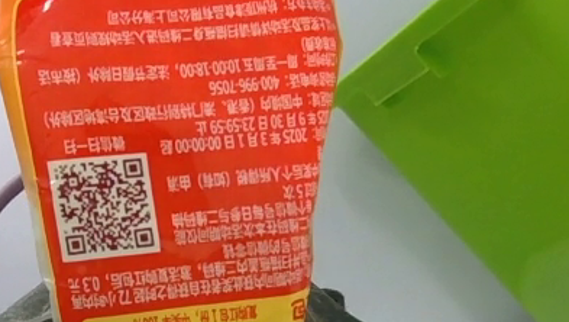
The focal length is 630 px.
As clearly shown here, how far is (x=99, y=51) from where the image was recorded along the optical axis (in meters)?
0.08

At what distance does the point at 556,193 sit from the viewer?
1.711 feet

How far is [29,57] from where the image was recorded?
0.269 ft

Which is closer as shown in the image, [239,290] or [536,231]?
[239,290]

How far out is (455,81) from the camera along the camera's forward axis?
0.51 m

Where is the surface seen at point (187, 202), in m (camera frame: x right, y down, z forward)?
(-0.014, 0.006, 0.087)

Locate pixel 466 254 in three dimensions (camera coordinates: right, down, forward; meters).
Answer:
(0.218, 0.114, 0.794)

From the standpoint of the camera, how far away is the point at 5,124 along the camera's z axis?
74.2 centimetres

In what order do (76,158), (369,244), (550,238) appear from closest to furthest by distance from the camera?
(76,158) < (550,238) < (369,244)

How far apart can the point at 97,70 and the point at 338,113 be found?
70.3 cm

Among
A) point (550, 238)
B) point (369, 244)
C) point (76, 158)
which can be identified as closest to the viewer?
point (76, 158)

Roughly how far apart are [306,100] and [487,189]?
1.663 ft

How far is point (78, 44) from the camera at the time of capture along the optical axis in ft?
0.27

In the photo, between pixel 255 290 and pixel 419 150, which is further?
pixel 419 150

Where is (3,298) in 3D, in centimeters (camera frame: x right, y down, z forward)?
(-35.4, 17.3, 74.5)

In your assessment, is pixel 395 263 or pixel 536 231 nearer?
pixel 536 231

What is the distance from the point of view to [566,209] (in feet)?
1.72

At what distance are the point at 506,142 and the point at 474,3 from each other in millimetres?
125

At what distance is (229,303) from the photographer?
90 mm

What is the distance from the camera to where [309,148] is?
9.2cm

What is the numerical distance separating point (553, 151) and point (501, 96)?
0.186ft

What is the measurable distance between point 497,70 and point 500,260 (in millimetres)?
219

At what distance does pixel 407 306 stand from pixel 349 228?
11.9cm
